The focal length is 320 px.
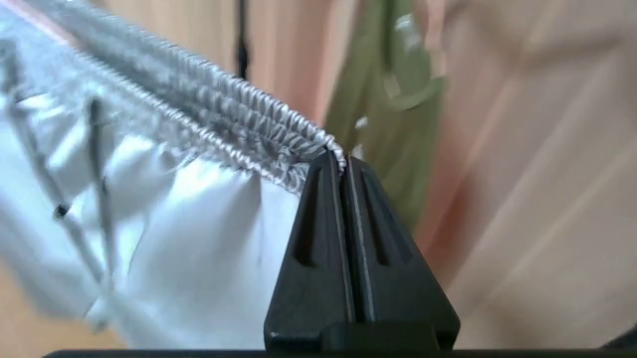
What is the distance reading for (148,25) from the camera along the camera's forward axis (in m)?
0.900

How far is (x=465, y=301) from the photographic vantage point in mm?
858

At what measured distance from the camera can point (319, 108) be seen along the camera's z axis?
818mm
